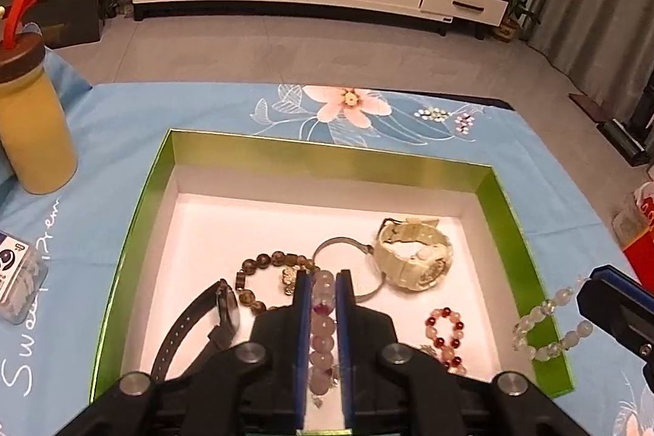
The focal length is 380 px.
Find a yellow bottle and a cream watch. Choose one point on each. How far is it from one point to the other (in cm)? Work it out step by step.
Yellow bottle: pixel (31, 122), depth ≈ 24.1 cm
Cream watch: pixel (417, 273), depth ≈ 26.7 cm
Difference in the image plane ≈ 33.5 cm
Depth difference = 26.7 - 24.1 = 2.6 cm
Distance = √(difference in the image plane² + depth difference²) = √(33.5² + 2.6²) = 33.6 cm
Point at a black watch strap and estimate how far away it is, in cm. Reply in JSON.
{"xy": [221, 336], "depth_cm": 21.5}
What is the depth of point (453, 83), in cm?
160.0
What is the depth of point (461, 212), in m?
0.35
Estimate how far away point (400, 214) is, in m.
0.34
